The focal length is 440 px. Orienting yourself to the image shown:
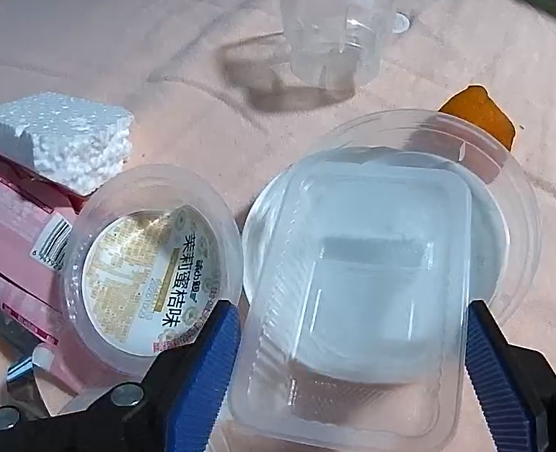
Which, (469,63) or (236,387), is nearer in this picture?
(236,387)

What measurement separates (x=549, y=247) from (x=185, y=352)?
157 mm

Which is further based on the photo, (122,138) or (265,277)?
(122,138)

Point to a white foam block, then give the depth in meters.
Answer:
(60, 140), 0.155 meters

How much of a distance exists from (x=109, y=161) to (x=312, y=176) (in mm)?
91

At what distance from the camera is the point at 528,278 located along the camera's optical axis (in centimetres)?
16.0

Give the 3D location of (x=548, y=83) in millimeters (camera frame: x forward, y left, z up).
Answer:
(216, -157, 83)

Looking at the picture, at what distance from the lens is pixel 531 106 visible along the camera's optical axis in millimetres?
208

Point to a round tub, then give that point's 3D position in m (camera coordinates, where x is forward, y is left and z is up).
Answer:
[154, 277], at (0.151, 0.043, -0.018)

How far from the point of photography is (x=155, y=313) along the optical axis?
14.2cm

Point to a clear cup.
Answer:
(334, 17)

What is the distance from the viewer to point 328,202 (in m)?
0.16

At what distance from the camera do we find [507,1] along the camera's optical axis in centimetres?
25.8

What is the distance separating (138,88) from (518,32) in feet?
0.79

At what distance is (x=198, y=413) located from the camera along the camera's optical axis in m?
0.09

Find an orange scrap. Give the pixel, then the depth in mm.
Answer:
(482, 114), 185 mm

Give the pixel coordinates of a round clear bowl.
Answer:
[508,205]

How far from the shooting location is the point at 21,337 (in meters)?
0.15

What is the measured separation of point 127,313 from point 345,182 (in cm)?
9.2

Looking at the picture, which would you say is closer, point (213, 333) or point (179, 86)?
point (213, 333)

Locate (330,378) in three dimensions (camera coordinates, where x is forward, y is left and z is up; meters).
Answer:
(0.133, -0.015, -0.048)

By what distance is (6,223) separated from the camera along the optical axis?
0.16m

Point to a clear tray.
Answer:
(349, 284)
